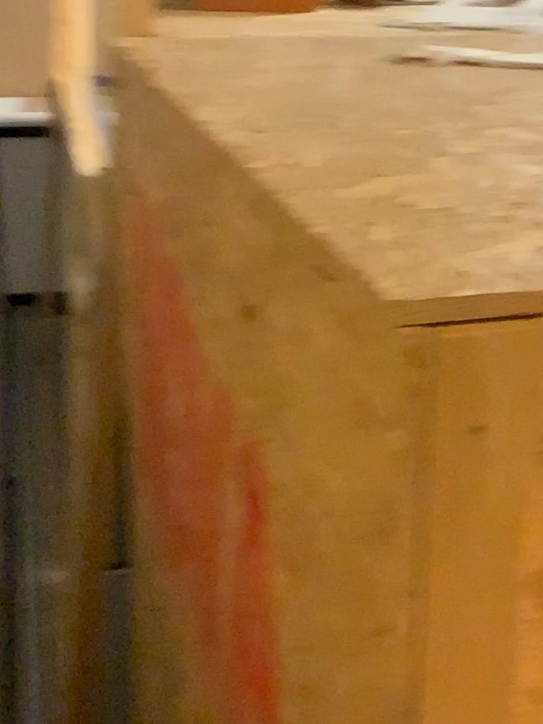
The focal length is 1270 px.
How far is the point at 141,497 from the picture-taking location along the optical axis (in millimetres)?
1504

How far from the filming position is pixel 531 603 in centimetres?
70

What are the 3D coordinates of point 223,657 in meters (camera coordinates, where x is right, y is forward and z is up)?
(-0.04, 1.10, -0.25)

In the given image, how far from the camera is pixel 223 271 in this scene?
3.09ft

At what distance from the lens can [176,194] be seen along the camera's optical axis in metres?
1.12

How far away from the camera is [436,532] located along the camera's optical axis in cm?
64

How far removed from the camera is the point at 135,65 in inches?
52.9

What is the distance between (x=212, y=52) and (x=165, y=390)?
40cm

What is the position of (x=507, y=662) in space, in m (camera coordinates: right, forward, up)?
(0.13, 0.70, -0.17)

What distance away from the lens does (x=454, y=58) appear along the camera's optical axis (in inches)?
53.8

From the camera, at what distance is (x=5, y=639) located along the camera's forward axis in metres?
2.69

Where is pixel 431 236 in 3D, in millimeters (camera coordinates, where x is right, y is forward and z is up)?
(91, 714, 71)

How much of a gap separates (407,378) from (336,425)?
0.09 meters

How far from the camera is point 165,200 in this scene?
1.18 m
